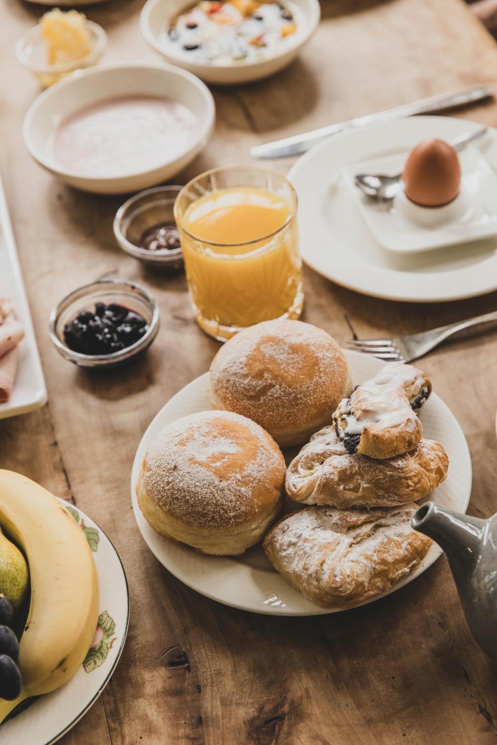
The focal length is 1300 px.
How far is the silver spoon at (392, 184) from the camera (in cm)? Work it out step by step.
Edges: (354, 182), (487, 131)
Real size across the view: about 10.7 cm
Size in the image = sqrt((487 - 354)^2 + (182 - 131)^2) = 142 px
Depth = focal length * real size / size in the image = 1300 * 10.7 / 142 = 98.0 cm
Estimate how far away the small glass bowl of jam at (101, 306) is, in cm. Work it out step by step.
Edges: (49, 325), (159, 325)
Real size across the view: about 7.8 cm
Size in the image = 159 - 49 = 110 px
Depth = focal length * real size / size in the image = 1300 * 7.8 / 110 = 92.2 cm
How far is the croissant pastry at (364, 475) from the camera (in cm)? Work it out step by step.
Edges: (291, 461), (444, 480)
Real size across the view: about 9.0 cm
Size in the image = sqrt((444 - 291)^2 + (480 - 461)^2) = 154 px
Depth = focal length * real size / size in the image = 1300 * 9.0 / 154 = 76.0 cm
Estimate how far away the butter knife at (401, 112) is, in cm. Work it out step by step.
Edges: (254, 157), (492, 90)
Real size across the view: about 20.5 cm
Size in the image = sqrt((492 - 254)^2 + (157 - 90)^2) = 247 px
Depth = focal length * real size / size in the image = 1300 * 20.5 / 247 = 107.9 cm
